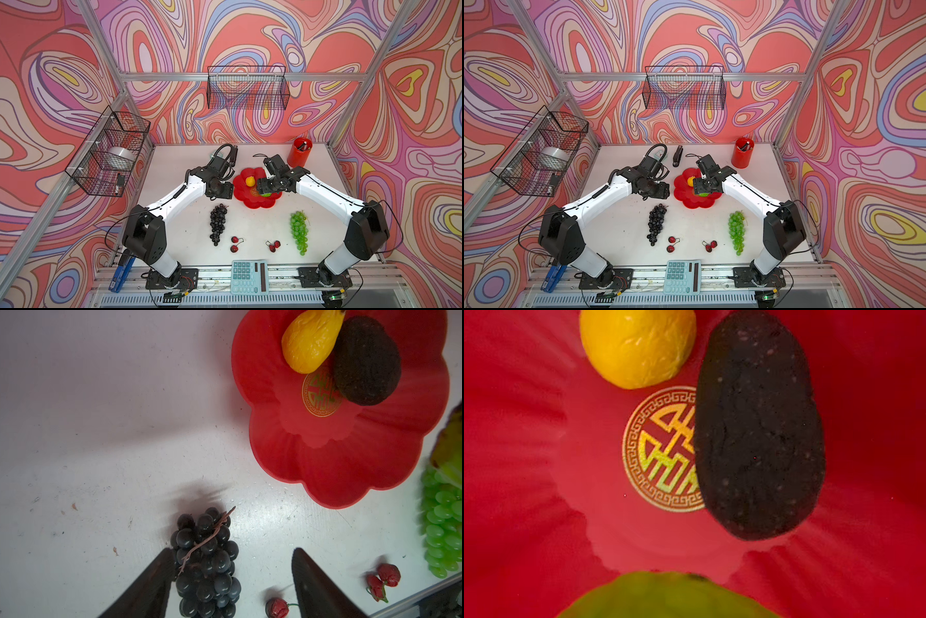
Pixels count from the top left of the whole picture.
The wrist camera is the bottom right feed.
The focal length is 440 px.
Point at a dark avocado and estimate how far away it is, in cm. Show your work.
Pixel: (758, 424)
Opposite edges: (694, 428), (822, 419)
Apparent size = sqrt((822 - 694)**2 + (428 - 419)**2) = 128 px
Physical size ~ 5.0 cm
Depth = focal length * physical size / apparent size = 440 * 5.0 / 128 = 17.2 cm
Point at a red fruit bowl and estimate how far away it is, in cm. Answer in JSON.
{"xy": [906, 405], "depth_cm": 18.7}
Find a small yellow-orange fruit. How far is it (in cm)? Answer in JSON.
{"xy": [637, 323], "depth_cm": 17.6}
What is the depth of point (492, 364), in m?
0.213
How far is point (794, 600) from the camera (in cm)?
20.3
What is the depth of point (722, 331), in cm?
18.1
